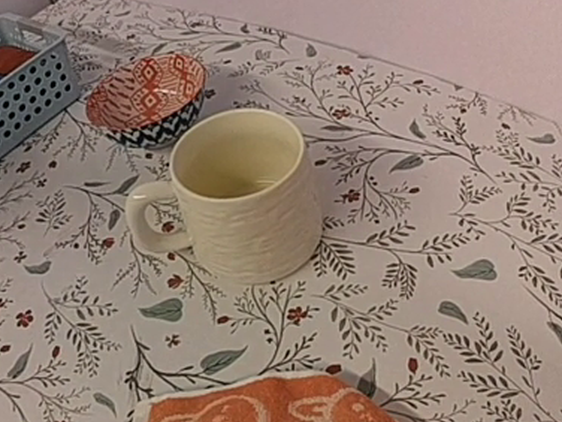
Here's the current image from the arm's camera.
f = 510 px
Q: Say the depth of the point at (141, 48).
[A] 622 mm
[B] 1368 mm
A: [A] 622 mm
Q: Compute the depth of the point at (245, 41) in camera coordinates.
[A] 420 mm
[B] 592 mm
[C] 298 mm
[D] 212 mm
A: [B] 592 mm
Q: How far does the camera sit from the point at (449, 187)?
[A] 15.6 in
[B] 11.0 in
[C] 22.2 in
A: [A] 15.6 in
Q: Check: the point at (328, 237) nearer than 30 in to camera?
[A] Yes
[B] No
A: [A] Yes
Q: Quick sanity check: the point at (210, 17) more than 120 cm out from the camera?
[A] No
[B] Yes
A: [A] No
